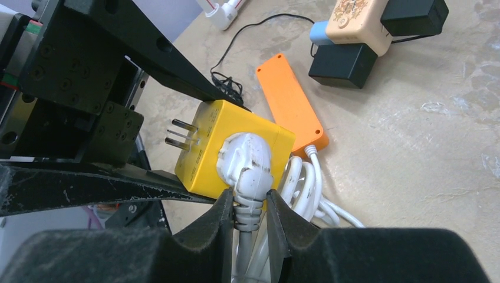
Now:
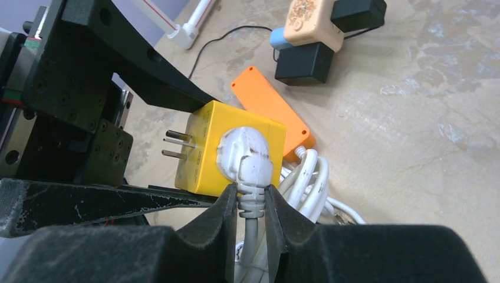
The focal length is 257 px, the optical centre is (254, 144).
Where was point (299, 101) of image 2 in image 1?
[329, 103]
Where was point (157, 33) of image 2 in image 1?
[195, 10]
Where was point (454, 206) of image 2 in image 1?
[483, 248]
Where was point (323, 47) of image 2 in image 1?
[367, 49]
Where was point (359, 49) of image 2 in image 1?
[406, 56]
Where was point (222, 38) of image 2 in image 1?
[260, 23]
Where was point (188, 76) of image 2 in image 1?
[220, 59]
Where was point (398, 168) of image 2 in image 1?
[426, 194]
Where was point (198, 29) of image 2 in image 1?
[238, 10]
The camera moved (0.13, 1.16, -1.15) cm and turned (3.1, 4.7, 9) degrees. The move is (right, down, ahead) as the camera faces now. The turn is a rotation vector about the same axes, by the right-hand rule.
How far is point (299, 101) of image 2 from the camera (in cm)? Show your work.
In image 1: (329, 103)
Lens distortion: small
With the camera's turn undone = (329, 103) rotated by (-3.1, -4.7, -9) degrees = (300, 108)
Parallax in y = 108 - 101 = 7 px, too small to triangulate
Depth ≈ 36.1 cm
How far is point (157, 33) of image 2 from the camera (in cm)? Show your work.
In image 1: (195, 10)
Lens distortion: small
With the camera's turn undone = (195, 10) rotated by (-3.1, -4.7, -9) degrees = (155, 36)
Parallax in y = 36 - 33 = 3 px, too small to triangulate
Depth ≈ 62.9 cm
